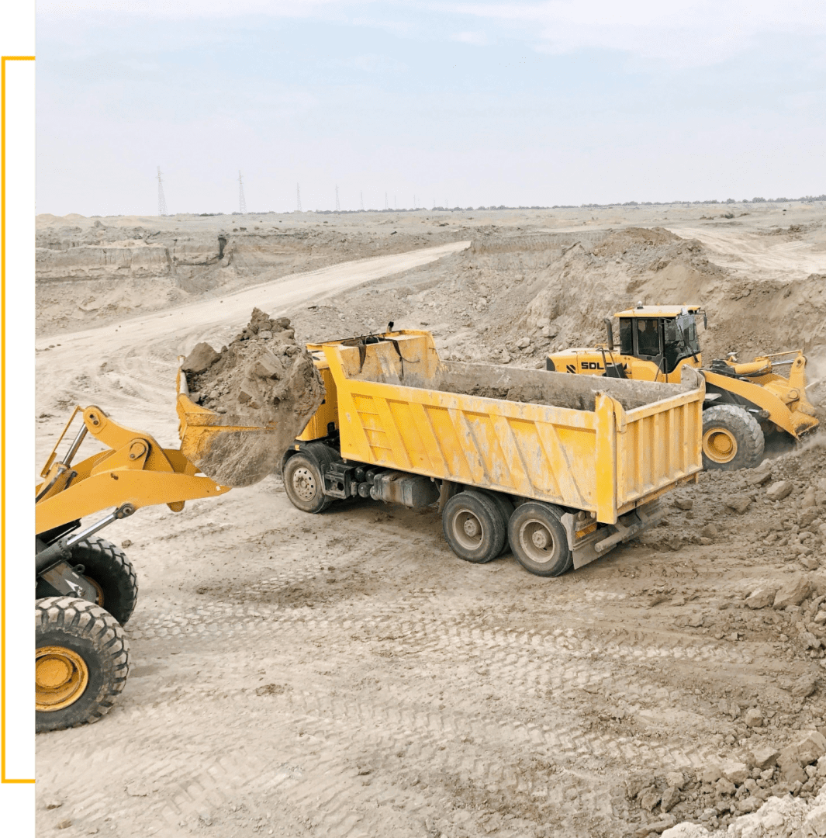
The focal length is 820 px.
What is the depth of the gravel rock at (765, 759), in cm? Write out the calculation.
Opposite edges: (749, 755), (779, 755)
Real size ≈ 18.2 cm
Size in pixels = 779 − 749 = 30 px
Distance = focal length × real size ÷ size in pixels = 820 × 18.2 ÷ 30 = 497.5 cm
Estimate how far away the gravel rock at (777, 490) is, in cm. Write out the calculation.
Opposite edges: (768, 497), (791, 482)
Real size ≈ 33.0 cm
Size in pixels = √((791 − 768)² + (497 − 482)²) = 27 px
Distance = focal length × real size ÷ size in pixels = 820 × 33.0 ÷ 27 = 1002.2 cm
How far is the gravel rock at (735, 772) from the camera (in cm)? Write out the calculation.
Opposite edges: (722, 773), (749, 773)
Real size ≈ 16.4 cm
Size in pixels = 749 − 722 = 27 px
Distance = focal length × real size ÷ size in pixels = 820 × 16.4 ÷ 27 = 498.1 cm
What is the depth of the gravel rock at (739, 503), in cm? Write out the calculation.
Opposite edges: (724, 502), (751, 502)
Real size ≈ 32.2 cm
Size in pixels = 751 − 724 = 27 px
Distance = focal length × real size ÷ size in pixels = 820 × 32.2 ÷ 27 = 977.9 cm
